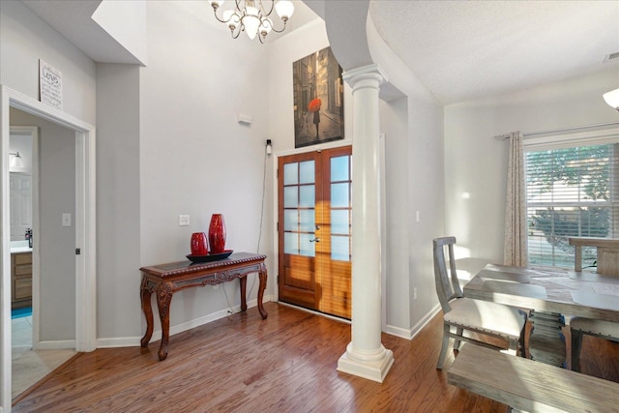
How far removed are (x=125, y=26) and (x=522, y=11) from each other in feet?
10.4

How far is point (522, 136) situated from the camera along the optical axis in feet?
11.2

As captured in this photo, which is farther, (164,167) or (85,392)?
(164,167)

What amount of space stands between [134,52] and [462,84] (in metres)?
3.44

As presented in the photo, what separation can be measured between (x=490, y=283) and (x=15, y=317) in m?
5.09

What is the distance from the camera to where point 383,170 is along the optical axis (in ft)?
9.80

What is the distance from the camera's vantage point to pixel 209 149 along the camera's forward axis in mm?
3312

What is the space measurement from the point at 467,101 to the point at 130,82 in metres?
3.95

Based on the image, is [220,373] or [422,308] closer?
[220,373]

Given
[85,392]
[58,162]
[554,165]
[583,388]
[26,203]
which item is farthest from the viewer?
[26,203]

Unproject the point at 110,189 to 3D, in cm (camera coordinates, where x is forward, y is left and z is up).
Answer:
(269, 188, 16)

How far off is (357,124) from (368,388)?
6.51 feet

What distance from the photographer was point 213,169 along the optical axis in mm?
3348

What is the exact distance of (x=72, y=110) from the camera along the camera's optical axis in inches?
93.9

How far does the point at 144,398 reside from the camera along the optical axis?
1940mm

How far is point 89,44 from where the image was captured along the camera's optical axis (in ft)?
7.79

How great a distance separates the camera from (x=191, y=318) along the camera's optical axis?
3098 millimetres

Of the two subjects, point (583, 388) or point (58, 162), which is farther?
point (58, 162)

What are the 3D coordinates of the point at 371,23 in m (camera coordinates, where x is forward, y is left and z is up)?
(2.24, -0.49, 1.44)

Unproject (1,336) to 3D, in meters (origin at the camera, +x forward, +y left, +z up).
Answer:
(1.71, 1.85, -0.78)

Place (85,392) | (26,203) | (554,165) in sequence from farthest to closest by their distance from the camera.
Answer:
(26,203) → (554,165) → (85,392)

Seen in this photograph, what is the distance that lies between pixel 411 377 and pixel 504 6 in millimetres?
2814

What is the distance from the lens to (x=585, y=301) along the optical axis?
1632mm
